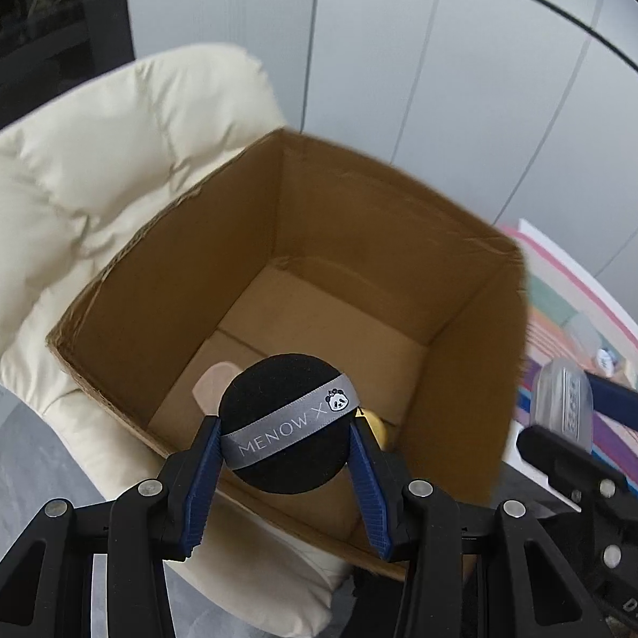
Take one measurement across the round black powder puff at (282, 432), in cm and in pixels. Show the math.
Physical size ≈ 5.4 cm
Edges: (271, 493), (298, 353)
Apparent size = sqrt((298 - 271)^2 + (493 - 353)^2) = 143 px
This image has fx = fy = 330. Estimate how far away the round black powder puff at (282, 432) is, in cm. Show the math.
Distance from the camera = focal length * physical size / apparent size = 330 * 5.4 / 143 = 12.5 cm
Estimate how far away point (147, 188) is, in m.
0.349
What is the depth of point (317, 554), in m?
0.309
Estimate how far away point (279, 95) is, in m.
0.955
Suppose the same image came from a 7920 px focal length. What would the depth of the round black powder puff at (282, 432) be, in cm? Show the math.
Distance from the camera = focal length * physical size / apparent size = 7920 * 5.4 / 143 = 299.1 cm
